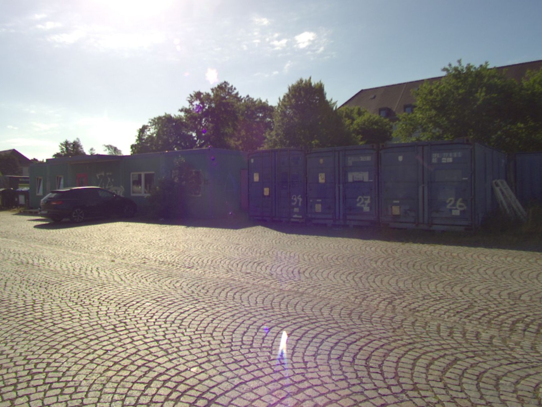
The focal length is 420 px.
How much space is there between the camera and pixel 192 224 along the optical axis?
15.2 meters

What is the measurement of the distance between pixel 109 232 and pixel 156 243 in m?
3.40

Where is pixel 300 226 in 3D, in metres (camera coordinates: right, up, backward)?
(0.96, -0.75, -14.51)

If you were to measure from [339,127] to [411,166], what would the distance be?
34.9 meters

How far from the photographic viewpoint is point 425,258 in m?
8.40

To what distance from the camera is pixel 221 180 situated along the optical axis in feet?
60.0

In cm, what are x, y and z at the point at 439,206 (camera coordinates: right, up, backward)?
(467, -5, -1245)

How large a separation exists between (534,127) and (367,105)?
50.2 m

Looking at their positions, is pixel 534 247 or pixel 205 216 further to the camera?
pixel 205 216

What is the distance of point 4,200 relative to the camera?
88.1ft

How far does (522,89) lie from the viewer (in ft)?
95.7

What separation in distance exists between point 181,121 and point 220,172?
110 ft

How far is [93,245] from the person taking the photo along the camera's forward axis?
10593 millimetres

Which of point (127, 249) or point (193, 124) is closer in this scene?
point (127, 249)

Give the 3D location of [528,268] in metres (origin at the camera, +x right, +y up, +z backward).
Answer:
(4.15, -1.02, -7.48)

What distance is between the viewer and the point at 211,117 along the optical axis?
47213mm

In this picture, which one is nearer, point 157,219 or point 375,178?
point 375,178

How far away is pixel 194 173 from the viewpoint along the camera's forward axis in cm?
1910

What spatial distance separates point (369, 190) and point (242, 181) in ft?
24.6

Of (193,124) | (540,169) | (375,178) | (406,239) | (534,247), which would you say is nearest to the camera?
(534,247)

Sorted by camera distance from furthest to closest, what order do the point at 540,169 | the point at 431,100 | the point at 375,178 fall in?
the point at 431,100, the point at 540,169, the point at 375,178

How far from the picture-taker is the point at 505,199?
14347 mm

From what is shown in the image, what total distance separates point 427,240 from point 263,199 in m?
6.52
